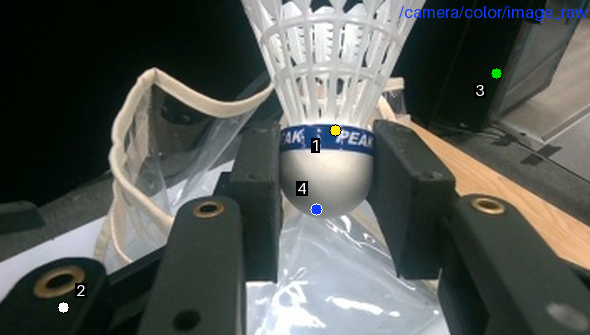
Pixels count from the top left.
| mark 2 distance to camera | 5.4 centimeters |
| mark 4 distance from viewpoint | 10.1 centimeters |
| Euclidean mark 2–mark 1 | 7.1 centimeters |
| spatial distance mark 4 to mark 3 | 156.2 centimeters |
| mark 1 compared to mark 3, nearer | Mark 1 |
